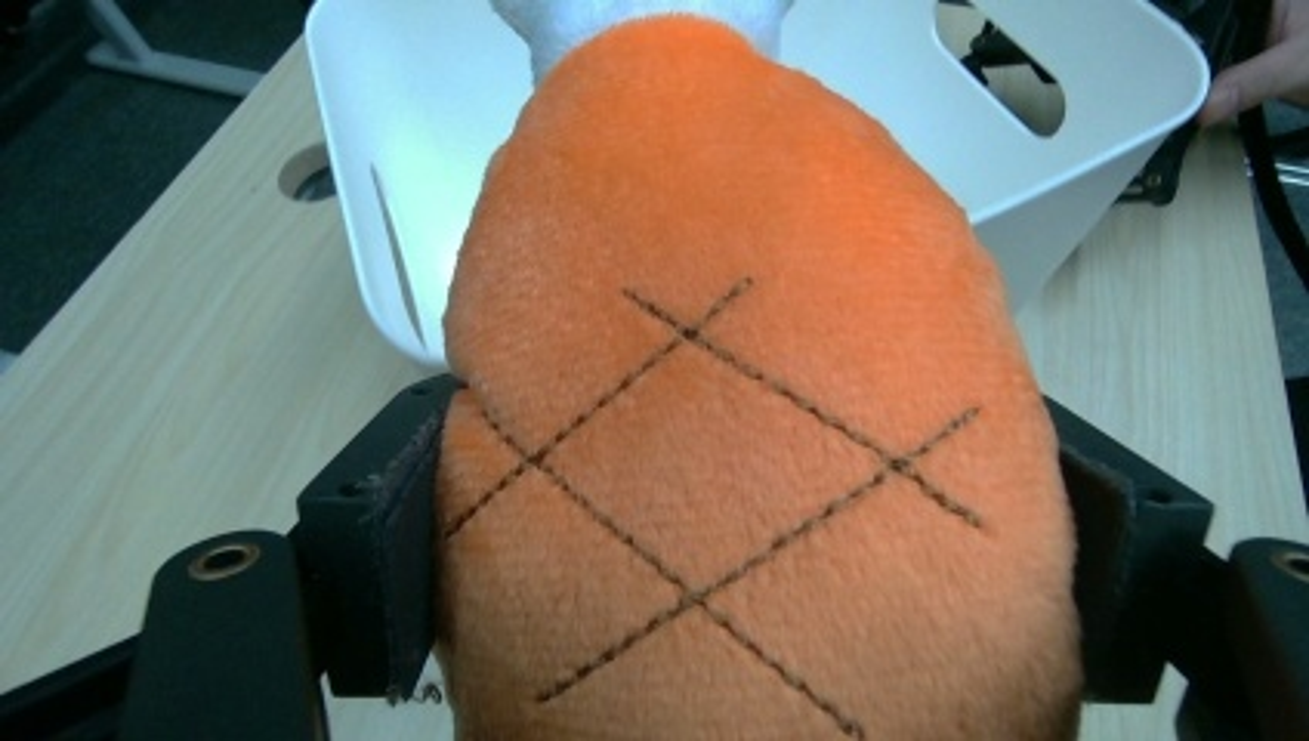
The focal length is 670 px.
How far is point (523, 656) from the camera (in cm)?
6.5
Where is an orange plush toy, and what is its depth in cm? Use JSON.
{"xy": [742, 464], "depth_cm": 6.3}
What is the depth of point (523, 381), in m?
0.070
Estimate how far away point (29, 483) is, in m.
0.304
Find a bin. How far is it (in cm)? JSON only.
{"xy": [384, 140], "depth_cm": 27.2}
